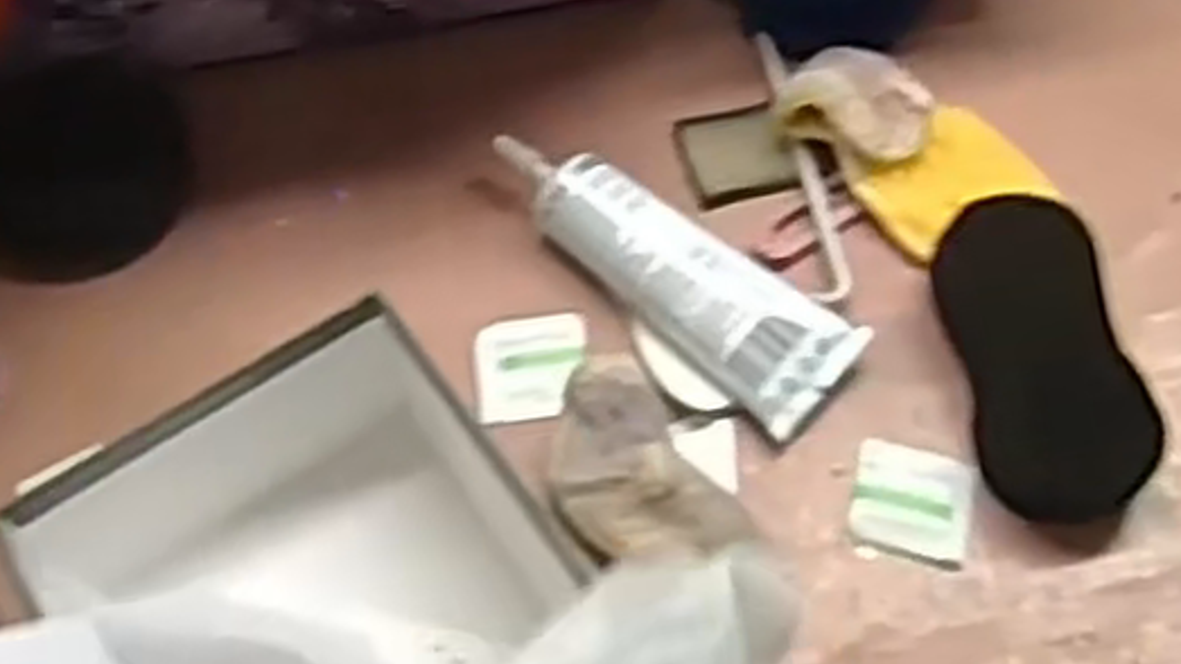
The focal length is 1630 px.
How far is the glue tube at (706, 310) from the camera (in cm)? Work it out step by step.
Endpoints: (499, 136), (818, 415)
Physical size ≈ 17.5 cm
Apparent size = √((818 − 499)² + (415 − 136)²) = 424 px
Distance from the camera = focal length × physical size / apparent size = 1630 × 17.5 / 424 = 67.3 cm
